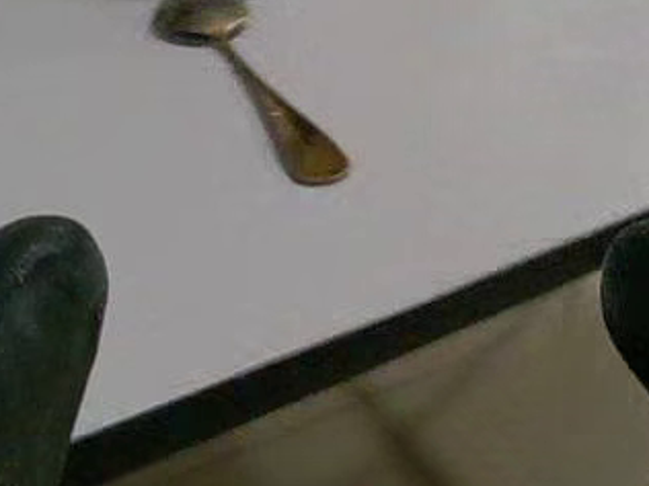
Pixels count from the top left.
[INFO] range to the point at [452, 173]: 27.1 centimeters
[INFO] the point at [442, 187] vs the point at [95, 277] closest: The point at [95, 277]
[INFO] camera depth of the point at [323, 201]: 25.8 centimeters
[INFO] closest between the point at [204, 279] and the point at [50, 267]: The point at [50, 267]
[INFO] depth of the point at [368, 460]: 94.7 centimeters
